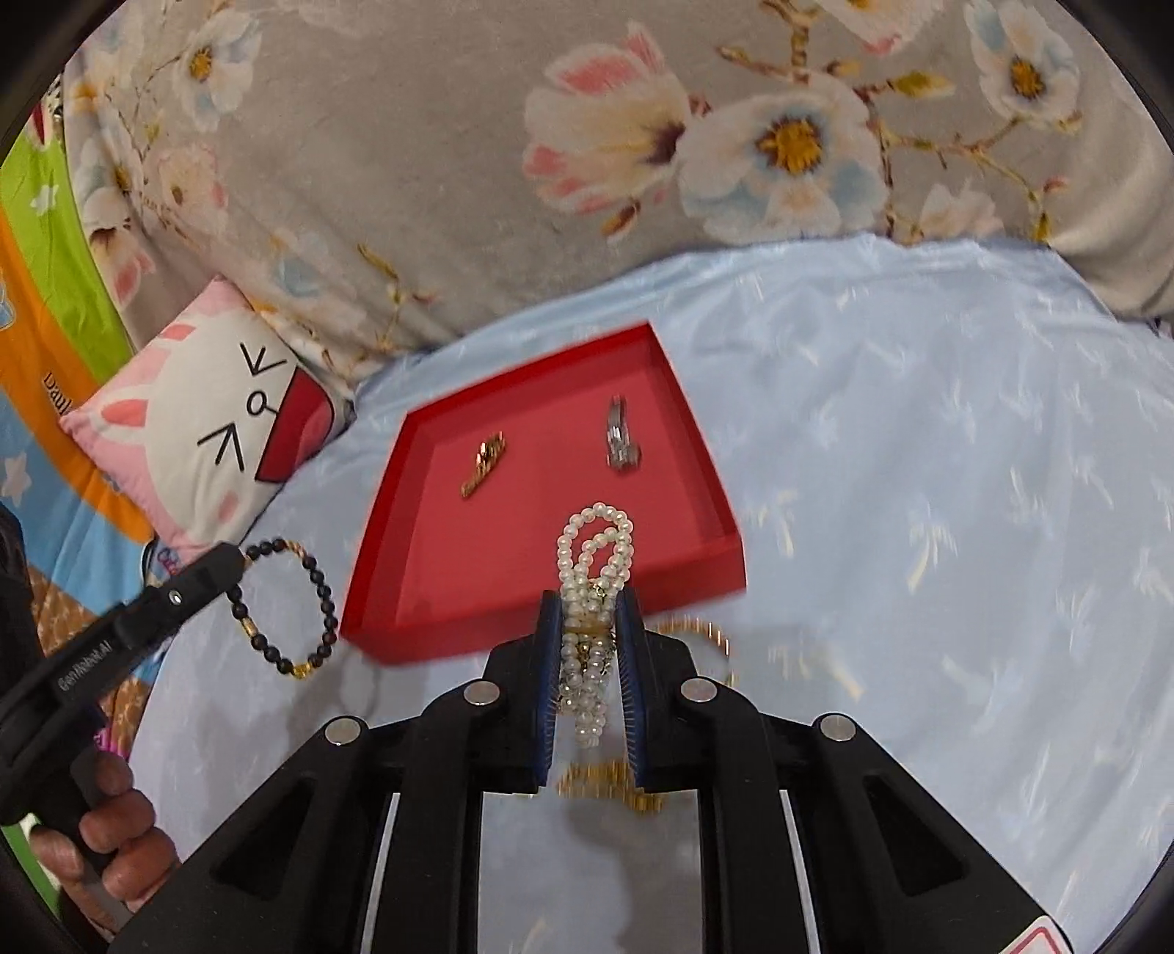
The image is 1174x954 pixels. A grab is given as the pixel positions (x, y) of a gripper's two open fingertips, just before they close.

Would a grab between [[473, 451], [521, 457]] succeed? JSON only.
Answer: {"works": true}

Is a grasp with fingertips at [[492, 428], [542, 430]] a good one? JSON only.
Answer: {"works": false, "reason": "misses"}

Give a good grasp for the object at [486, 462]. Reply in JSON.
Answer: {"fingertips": [[470, 460], [511, 465]]}

